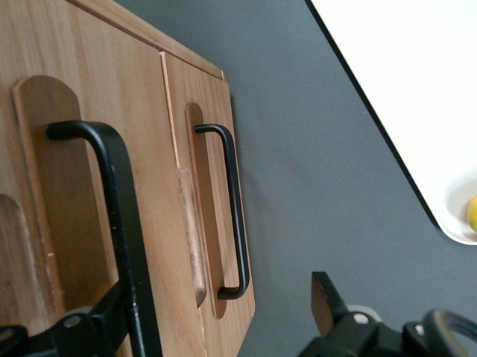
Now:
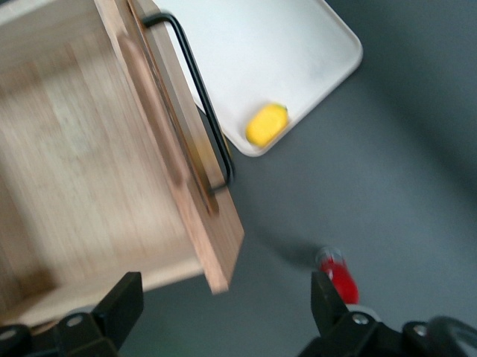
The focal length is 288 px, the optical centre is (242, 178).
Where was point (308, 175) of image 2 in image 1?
out of view
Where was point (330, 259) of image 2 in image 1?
out of view
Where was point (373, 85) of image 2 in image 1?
out of view
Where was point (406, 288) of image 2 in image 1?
out of view
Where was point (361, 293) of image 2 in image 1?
out of view
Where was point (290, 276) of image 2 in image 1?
out of view
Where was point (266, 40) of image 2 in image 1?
out of view
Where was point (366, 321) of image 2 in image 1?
on the gripper
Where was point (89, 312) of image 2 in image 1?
on the gripper
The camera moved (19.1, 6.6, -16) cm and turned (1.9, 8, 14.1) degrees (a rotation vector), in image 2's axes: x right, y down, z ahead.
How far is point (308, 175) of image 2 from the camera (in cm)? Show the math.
Same point in image 1: out of view, so can't triangulate
Depth by eye ≈ 51.4 cm
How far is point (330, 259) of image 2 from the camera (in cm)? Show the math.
Same point in image 1: out of view, so can't triangulate
Depth by eye ≈ 49.4 cm
